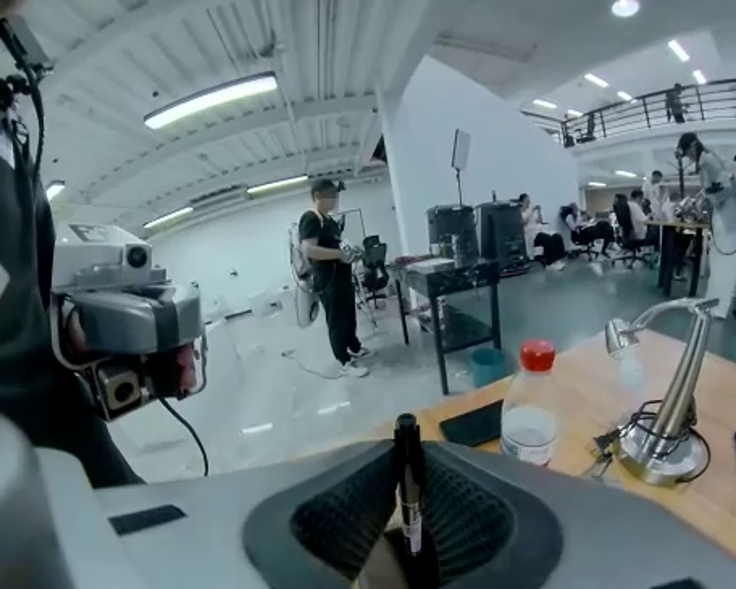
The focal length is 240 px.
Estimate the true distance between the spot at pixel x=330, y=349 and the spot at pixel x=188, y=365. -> 2.88 m
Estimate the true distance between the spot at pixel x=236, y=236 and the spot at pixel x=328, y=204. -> 3.73 m
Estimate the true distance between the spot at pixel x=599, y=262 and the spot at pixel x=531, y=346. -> 4.55 m
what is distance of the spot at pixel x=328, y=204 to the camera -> 2.22 m
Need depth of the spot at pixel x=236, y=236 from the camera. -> 5.03 m
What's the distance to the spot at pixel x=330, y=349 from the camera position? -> 2.95 m
